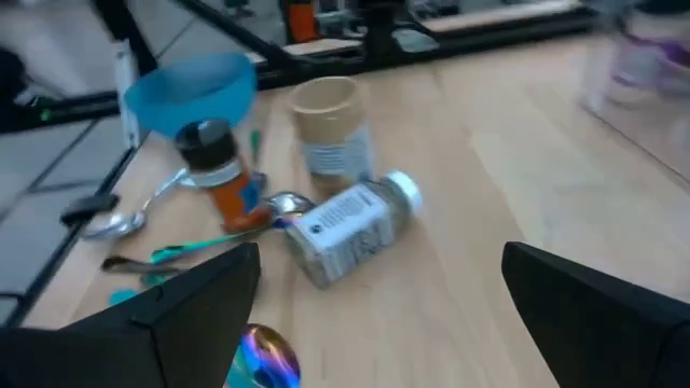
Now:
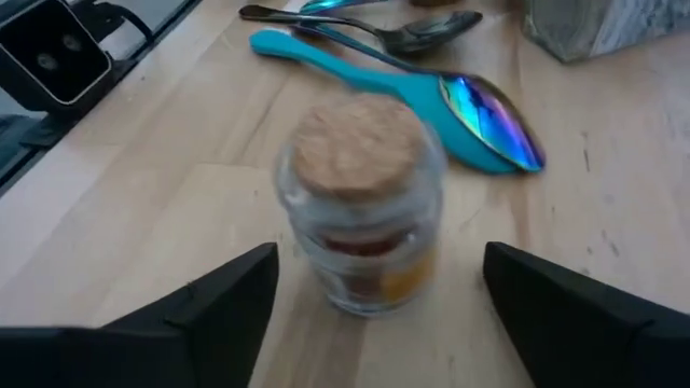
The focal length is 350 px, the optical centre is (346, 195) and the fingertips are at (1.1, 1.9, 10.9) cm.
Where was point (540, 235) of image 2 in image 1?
out of view
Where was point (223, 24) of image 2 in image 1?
[89, 280]
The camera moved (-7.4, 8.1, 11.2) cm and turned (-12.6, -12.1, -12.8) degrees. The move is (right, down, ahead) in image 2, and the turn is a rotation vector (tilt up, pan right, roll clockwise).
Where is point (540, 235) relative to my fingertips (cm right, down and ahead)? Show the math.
Same point in image 1: out of view, so can't triangulate
Depth by eye ≈ 11.5 cm
Right of the camera = (x - centre x) * depth / focal length = (540 - 346) * 11.5 / 350 = 6.4 cm
Down from the camera = (y - centre y) * depth / focal length = (235 - 195) * 11.5 / 350 = 1.3 cm
From the fingertips = (right, down, depth) - fingertips = (6.4, 1.3, 11.5) - (1.1, 1.9, 10.9) = (5.3, -0.6, 0.6) cm
Would closing now pinch that exact spot? no
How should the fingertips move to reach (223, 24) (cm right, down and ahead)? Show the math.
Same point in image 1: (89, 280)
Lens distortion: small
Corrected for the turn = (89, 280) rotated by (12.6, 12.1, 12.8) degrees = (188, 153)
Shift in y = 153 - 24 = 129 px
Pixels from centre = 153 - 195 = -42 px
Depth = (focal length * move down - pixels from centre * move ahead) / shift = (350 * 8.1 - (-42) * 11.2) / 129 = (2835 - (-470.4)) / 129 = 3305.4 / 129 = 25.6 cm
Right of the camera ≈ -9.1 cm
Down from the camera ≈ -12.7 cm
From the fingertips = (right, down, depth) - fingertips = (-9.1, -12.7, 25.6) - (1.1, 1.9, 10.9) = (-10.2, -14.6, 14.7) cm
Would closing now pinch that exact spot? no
